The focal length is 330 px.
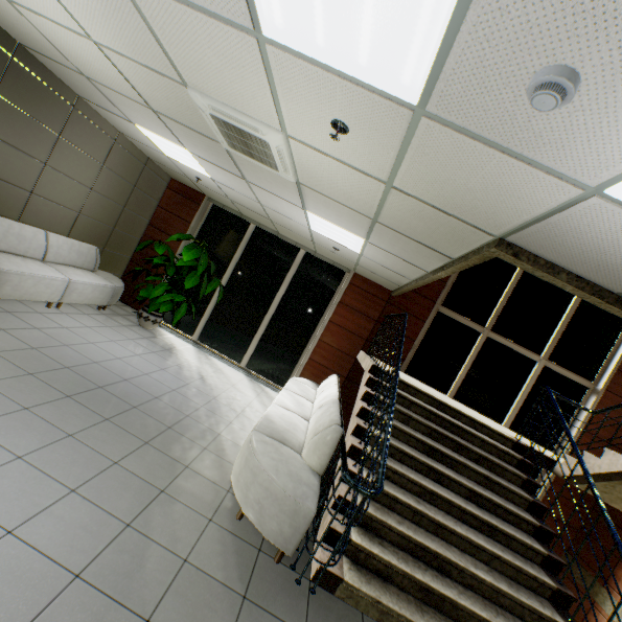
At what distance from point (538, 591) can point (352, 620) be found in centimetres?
228

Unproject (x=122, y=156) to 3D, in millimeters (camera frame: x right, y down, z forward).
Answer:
(-3688, -3015, 6542)

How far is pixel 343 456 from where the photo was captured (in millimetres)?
3117

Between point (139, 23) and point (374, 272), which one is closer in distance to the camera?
point (139, 23)

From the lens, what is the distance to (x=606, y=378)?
740 centimetres

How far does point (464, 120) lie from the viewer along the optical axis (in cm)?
177

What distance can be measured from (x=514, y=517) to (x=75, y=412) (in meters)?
5.18

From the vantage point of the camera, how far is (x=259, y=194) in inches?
213

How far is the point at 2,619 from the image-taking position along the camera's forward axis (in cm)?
157

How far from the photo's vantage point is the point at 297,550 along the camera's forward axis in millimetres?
3074

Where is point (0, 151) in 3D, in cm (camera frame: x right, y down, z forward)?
(-428, -220, 457)

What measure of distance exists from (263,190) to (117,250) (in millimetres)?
4577

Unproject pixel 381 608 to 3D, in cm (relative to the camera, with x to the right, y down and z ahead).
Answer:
(59, 252, 277)

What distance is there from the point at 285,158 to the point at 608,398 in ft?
28.2

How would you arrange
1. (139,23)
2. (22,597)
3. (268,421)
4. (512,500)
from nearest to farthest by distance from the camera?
(22,597) < (139,23) < (268,421) < (512,500)

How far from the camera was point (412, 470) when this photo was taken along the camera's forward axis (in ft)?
13.5

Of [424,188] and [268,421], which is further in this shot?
[268,421]

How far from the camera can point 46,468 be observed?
252 cm

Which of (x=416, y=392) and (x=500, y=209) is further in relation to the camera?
(x=416, y=392)

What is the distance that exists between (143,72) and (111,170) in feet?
13.1

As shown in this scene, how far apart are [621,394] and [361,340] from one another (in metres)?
5.71

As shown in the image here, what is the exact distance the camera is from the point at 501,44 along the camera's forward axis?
1.32 metres

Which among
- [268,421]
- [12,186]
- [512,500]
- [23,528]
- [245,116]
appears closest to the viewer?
[23,528]
